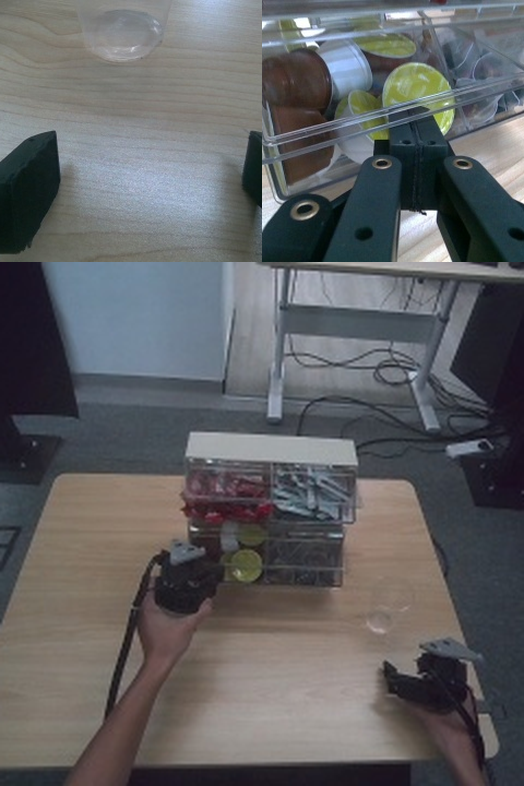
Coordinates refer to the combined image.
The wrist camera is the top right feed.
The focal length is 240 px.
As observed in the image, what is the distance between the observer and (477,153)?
0.846 ft

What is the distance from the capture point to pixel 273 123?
123 millimetres

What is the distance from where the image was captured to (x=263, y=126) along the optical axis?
0.118m

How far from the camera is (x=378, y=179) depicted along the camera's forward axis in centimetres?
7.0

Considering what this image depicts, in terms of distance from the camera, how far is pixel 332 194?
197 mm

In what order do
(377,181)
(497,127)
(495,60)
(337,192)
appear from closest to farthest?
(377,181) < (337,192) < (495,60) < (497,127)

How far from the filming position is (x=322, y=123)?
0.142 metres

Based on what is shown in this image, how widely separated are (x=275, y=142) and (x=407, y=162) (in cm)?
6.9

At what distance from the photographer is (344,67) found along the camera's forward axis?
16.7 centimetres

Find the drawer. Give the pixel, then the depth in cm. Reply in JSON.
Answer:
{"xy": [265, 144], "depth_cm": 11.4}

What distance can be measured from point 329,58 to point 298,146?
72 mm

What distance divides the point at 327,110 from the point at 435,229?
0.130 meters

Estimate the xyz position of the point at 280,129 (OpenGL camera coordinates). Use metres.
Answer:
(-0.059, 0.001, -0.123)

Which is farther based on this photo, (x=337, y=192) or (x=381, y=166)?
(x=337, y=192)

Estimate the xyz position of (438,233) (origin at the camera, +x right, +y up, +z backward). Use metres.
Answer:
(0.038, -0.085, -0.197)

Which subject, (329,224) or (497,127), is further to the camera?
(497,127)

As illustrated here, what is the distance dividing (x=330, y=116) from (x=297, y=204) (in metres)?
0.113

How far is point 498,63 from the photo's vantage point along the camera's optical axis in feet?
0.782
